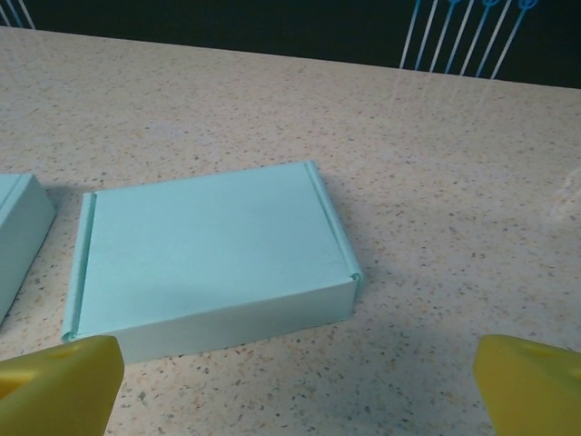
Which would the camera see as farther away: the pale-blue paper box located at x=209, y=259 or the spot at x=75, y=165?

The spot at x=75, y=165

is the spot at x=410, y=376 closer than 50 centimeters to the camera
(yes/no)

Yes

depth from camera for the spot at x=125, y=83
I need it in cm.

40.0 centimeters

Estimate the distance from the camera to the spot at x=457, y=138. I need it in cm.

34.8 centimeters

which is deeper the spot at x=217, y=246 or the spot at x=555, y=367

The spot at x=217, y=246

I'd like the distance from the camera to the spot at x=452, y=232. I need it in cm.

26.9 centimeters

